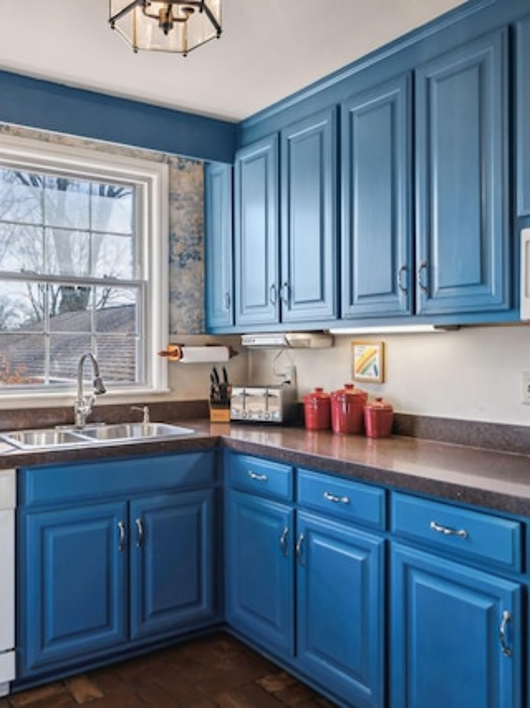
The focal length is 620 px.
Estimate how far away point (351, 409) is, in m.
2.674
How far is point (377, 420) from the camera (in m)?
2.586
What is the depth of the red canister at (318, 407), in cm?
282.2
